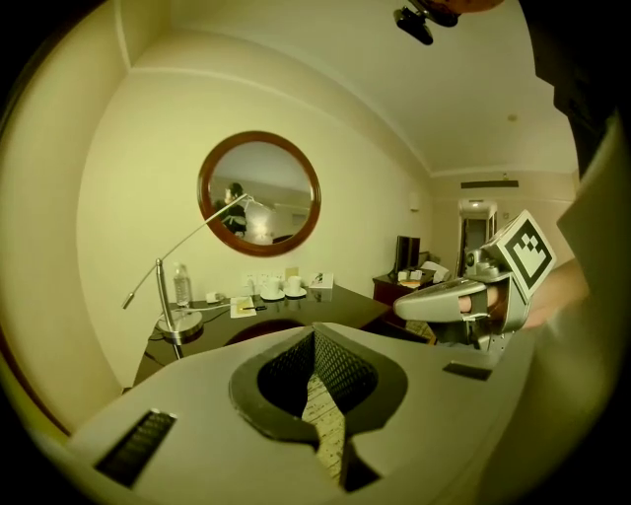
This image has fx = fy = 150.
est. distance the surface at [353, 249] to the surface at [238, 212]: 102 centimetres
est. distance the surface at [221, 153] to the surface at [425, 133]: 298 centimetres
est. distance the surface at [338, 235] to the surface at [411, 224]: 174 centimetres
